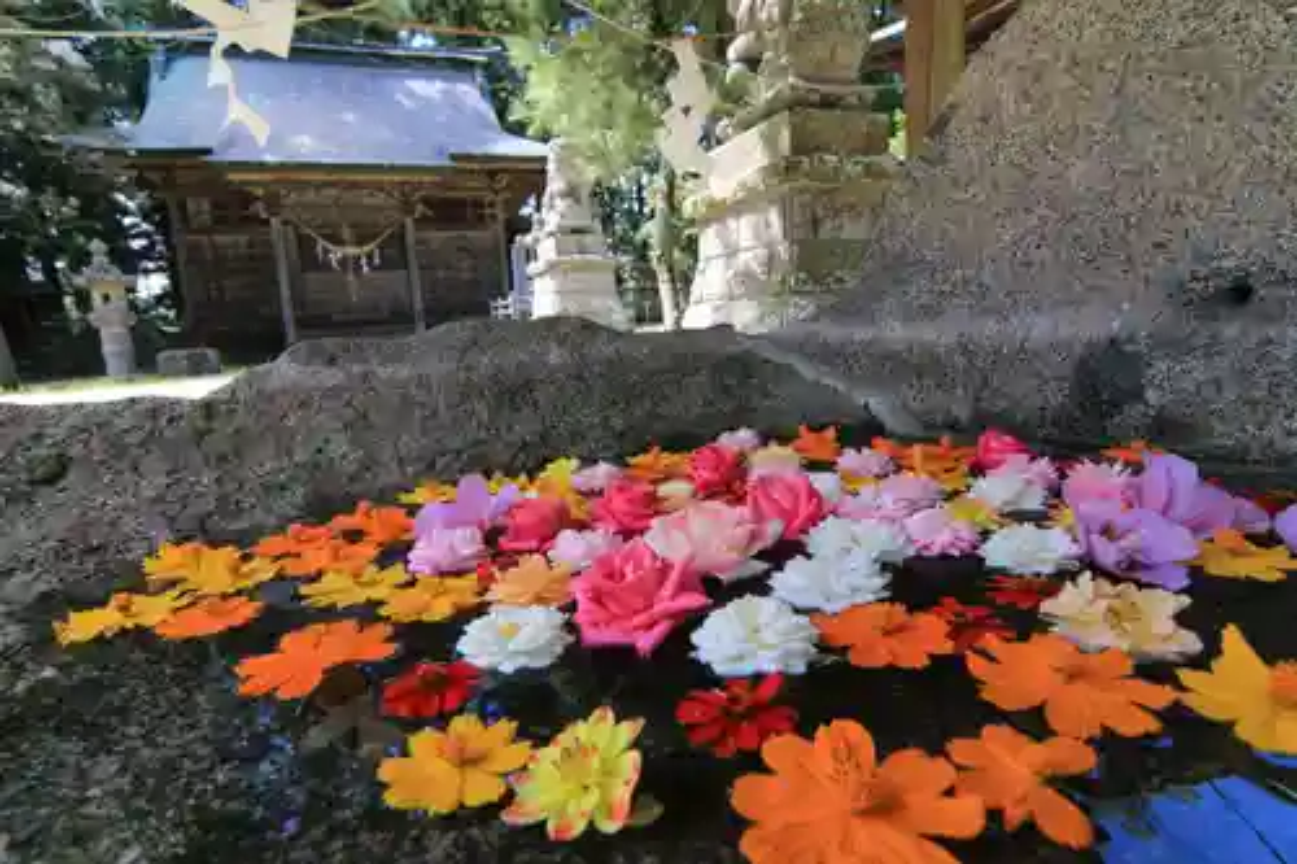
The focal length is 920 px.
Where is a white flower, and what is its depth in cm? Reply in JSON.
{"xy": [1121, 618], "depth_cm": 34.8}
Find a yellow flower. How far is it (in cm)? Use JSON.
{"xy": [455, 766], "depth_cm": 27.9}
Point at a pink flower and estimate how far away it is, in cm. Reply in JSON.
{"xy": [634, 598], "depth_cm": 36.7}
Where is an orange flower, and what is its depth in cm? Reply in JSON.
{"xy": [1070, 686], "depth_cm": 30.7}
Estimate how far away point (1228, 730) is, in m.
0.292
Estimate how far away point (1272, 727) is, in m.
0.290
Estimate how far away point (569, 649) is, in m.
0.362
